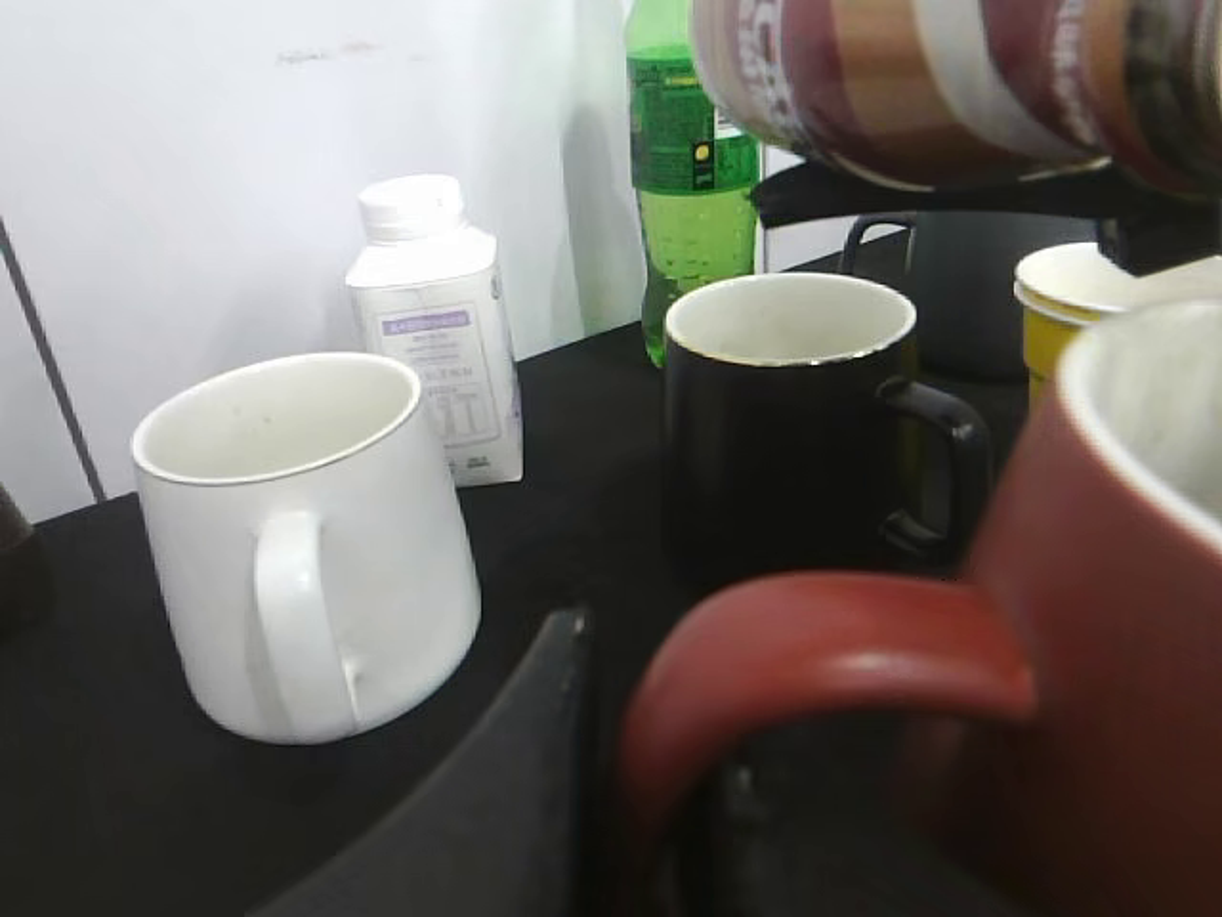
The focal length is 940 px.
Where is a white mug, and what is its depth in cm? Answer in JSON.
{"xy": [308, 533], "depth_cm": 22.9}
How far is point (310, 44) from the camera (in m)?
0.401
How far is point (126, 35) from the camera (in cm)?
36.2
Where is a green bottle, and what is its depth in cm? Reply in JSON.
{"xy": [694, 161], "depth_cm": 42.7}
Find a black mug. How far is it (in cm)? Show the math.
Pixel: (787, 402)
Opposite edges: (664, 440), (964, 405)
Span in pixels = √((964 − 664)² + (440 − 405)²) = 302 px
True span ≈ 9.3 cm
Distance = focal length × true span ÷ span in pixels = 940 × 9.3 ÷ 302 = 28.9 cm
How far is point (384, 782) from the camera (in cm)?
24.9
